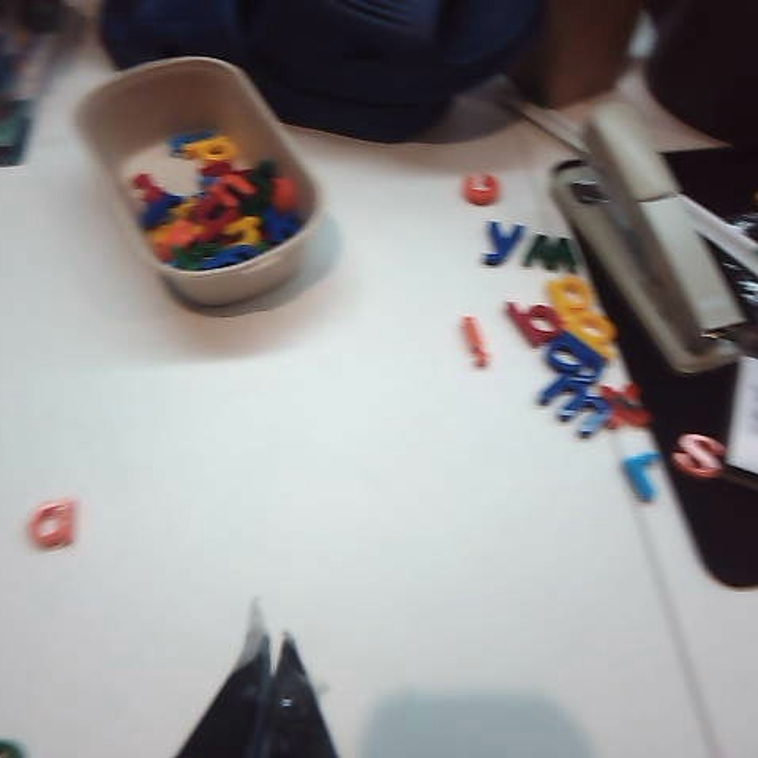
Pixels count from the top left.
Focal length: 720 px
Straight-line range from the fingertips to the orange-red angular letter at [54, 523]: 294 mm.
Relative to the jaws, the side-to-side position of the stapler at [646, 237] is 171 mm right.
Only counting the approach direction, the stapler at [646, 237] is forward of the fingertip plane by 319 mm.
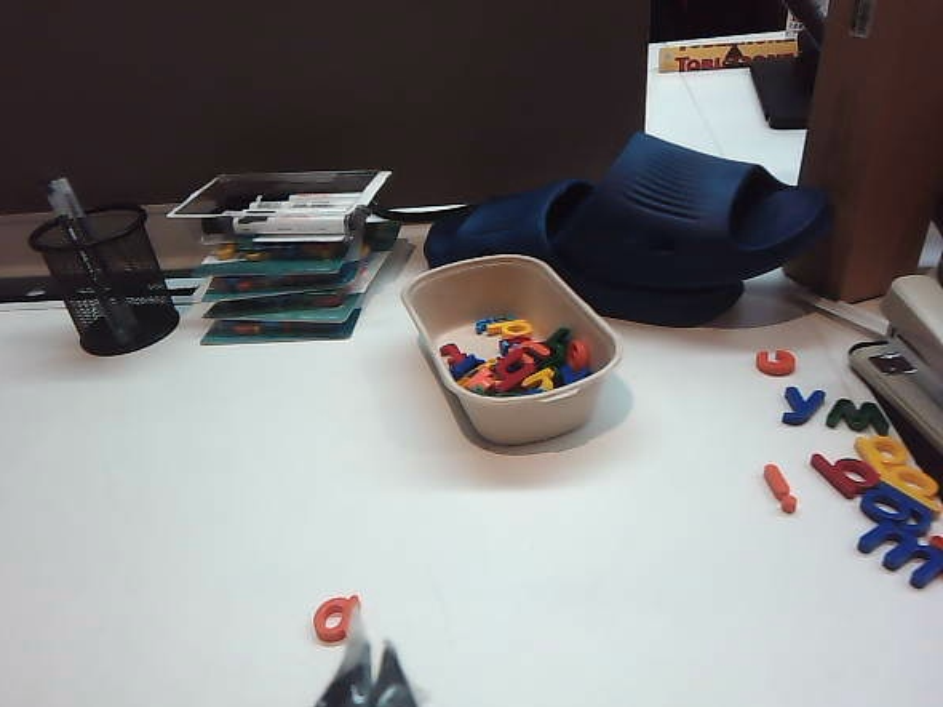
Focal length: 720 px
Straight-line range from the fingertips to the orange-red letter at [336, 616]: 281 mm.
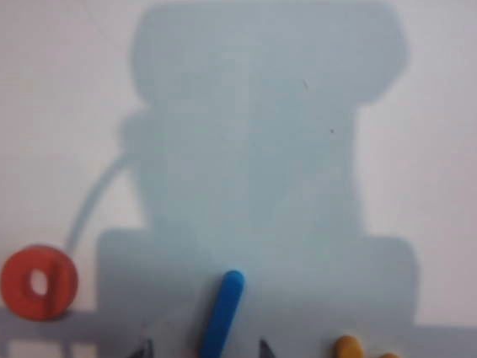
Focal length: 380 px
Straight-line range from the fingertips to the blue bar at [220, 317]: 25 mm.
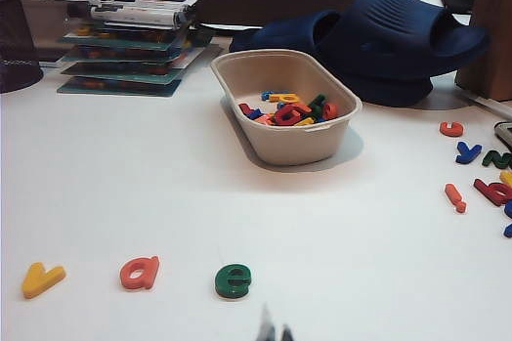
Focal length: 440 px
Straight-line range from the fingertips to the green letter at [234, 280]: 191 mm.
